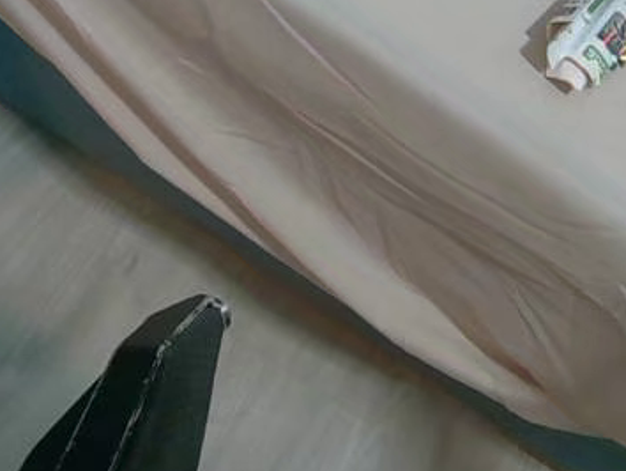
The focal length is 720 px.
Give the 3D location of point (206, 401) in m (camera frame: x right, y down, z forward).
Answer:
(-0.016, 0.024, 0.110)

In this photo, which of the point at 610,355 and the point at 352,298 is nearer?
the point at 610,355

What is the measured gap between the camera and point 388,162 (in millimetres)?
393

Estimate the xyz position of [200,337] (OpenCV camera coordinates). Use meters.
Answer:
(-0.016, 0.014, 0.106)

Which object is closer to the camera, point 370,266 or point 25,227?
point 370,266

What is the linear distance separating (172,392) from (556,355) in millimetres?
395

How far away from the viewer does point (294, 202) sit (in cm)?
46.1

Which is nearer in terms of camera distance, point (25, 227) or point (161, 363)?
point (161, 363)

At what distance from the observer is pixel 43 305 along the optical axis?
2.365 ft

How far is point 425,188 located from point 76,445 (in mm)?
330

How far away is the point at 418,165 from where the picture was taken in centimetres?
38.3

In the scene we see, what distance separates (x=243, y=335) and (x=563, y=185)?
44.1 centimetres

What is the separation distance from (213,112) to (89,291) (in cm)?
35.6

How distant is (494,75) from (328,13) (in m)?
0.09

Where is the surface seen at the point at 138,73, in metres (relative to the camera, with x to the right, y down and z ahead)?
(-0.105, -0.098, 0.437)

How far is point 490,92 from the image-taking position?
0.35 meters

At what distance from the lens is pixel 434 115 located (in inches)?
14.01

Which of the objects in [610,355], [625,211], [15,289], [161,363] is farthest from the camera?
[15,289]

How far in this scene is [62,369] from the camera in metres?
0.70

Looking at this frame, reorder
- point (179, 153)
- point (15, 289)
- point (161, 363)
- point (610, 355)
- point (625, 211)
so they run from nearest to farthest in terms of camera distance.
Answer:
point (161, 363) < point (625, 211) < point (610, 355) < point (179, 153) < point (15, 289)

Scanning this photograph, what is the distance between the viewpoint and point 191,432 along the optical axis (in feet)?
0.33

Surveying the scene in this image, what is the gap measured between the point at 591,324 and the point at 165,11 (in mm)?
297

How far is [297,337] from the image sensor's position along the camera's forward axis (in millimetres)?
735
